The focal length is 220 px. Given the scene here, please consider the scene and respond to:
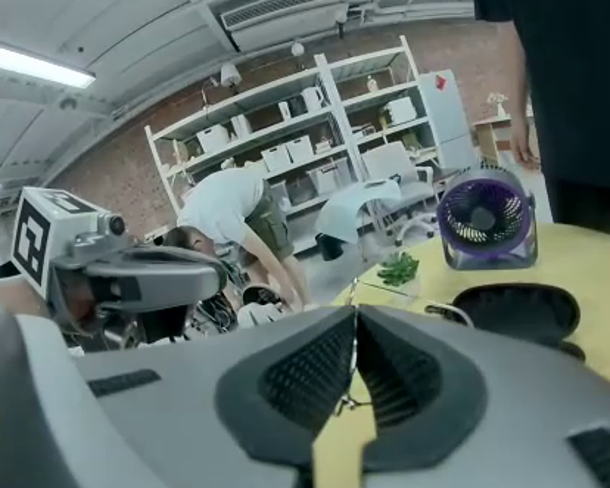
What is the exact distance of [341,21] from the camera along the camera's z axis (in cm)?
159.9

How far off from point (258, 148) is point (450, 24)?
3.478 metres

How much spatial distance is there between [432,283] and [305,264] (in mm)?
2100

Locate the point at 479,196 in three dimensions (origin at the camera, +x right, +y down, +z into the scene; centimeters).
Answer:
(27.5, -6.5, 27.8)

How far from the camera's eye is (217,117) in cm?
215.0

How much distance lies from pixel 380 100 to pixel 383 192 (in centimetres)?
160.8

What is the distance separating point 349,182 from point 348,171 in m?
0.108

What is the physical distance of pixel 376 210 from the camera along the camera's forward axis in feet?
7.212

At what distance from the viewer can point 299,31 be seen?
1.895 meters

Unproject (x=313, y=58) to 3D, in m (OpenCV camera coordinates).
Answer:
(-0.008, -2.305, 2.206)

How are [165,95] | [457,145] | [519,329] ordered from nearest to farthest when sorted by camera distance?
1. [519,329]
2. [457,145]
3. [165,95]

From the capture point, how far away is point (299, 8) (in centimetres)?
148.8

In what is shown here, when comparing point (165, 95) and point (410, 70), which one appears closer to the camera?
point (410, 70)

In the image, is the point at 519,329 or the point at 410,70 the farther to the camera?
the point at 410,70

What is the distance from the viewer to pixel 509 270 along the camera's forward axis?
0.931ft

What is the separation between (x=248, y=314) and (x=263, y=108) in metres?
2.279

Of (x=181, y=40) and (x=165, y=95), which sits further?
(x=165, y=95)

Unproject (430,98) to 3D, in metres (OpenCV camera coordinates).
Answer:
(1.352, -1.590, 1.829)

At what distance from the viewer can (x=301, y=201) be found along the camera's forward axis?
236.5 cm

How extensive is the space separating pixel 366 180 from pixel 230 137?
1.495 meters

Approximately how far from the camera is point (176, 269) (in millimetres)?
169

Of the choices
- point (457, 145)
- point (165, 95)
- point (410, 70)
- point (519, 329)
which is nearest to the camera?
point (519, 329)

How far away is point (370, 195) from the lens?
4.431 feet
